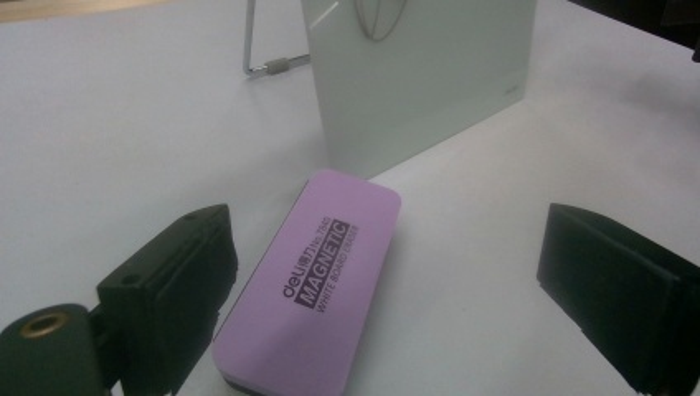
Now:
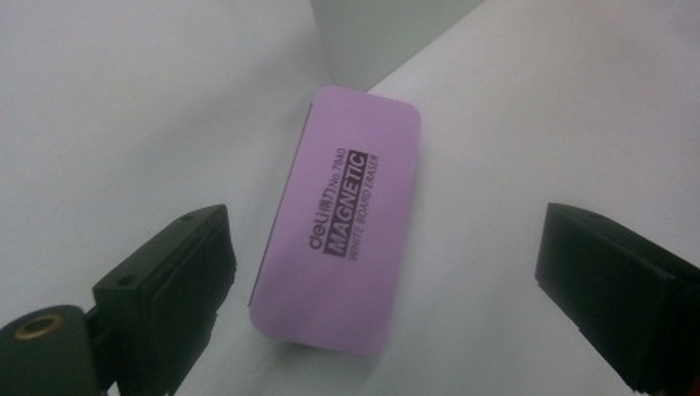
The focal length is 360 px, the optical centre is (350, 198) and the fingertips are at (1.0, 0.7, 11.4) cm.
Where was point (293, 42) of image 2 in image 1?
[303, 139]
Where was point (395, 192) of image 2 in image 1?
[370, 258]
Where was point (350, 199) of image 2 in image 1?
[327, 259]
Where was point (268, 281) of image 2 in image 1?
[236, 320]
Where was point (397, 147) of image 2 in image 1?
[376, 222]
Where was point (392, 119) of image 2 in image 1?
[375, 200]
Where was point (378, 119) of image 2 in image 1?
[364, 198]
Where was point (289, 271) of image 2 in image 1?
[259, 314]
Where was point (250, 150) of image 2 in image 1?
[248, 217]
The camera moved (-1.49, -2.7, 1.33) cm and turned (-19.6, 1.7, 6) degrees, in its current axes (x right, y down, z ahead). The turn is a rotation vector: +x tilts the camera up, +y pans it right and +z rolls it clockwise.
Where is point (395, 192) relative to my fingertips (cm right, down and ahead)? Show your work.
In image 1: (370, 258)
Lens distortion: small
With the camera's turn undone = (370, 258) rotated by (19.6, -1.7, -6) degrees = (359, 132)
Shift in y = 132 - 192 = -60 px
Pixels from centre = 132 - 198 = -66 px
Depth = (focal length · move down - pixels from centre · move ahead) / shift = (360 · (-2.7) - (-66) · 1.33) / (-60) = (-972 - (-87.78)) / (-60) = -884.22 / (-60) = 14.7 cm
Right of the camera = (x - centre x) · depth / focal length = (395 - 350) · 14.7 / 360 = 1.8 cm
Down from the camera = (y - centre y) · depth / focal length = (192 - 198) · 14.7 / 360 = -0.2 cm
Offset = (right, down, depth) - fingertips = (1.8, -0.2, 14.7) - (1.0, 0.7, 11.4) = (0.8, -0.9, 3.3) cm
Between the fingers? no
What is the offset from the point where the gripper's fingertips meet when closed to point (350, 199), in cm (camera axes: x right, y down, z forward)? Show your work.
In image 1: (327, 259)
Lens distortion: small
With the camera's turn undone = (327, 259) rotated by (19.6, -1.7, -6) degrees = (316, 138)
Shift in y = 138 - 199 = -61 px
Pixels from centre = 138 - 198 = -60 px
Depth = (focal length · move down - pixels from centre · move ahead) / shift = (360 · (-2.7) - (-60) · 1.33) / (-61) = (-972 - (-79.8)) / (-61) = -892.2 / (-61) = 14.6 cm
Right of the camera = (x - centre x) · depth / focal length = (350 - 350) · 14.6 / 360 = 0.0 cm
Down from the camera = (y - centre y) · depth / focal length = (199 - 198) · 14.6 / 360 = 0.0 cm
Offset = (right, down, depth) - fingertips = (0.0, 0.0, 14.6) - (1.0, 0.7, 11.4) = (-1.0, -0.7, 3.2) cm
Between the fingers? no
